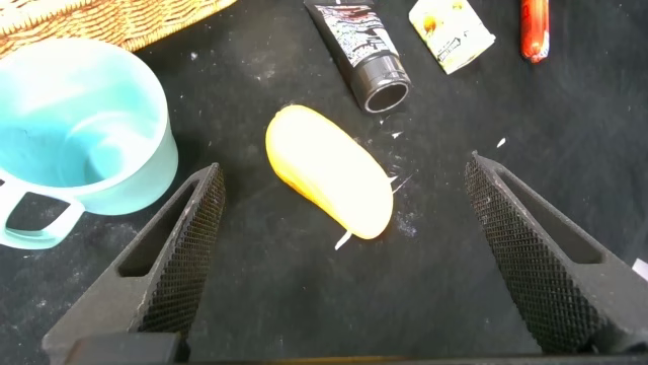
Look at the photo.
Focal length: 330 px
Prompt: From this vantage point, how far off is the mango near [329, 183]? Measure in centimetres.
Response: The camera is 23.6 cm from the mango near [329, 183].

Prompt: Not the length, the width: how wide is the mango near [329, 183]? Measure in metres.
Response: That'd be about 0.055 m.

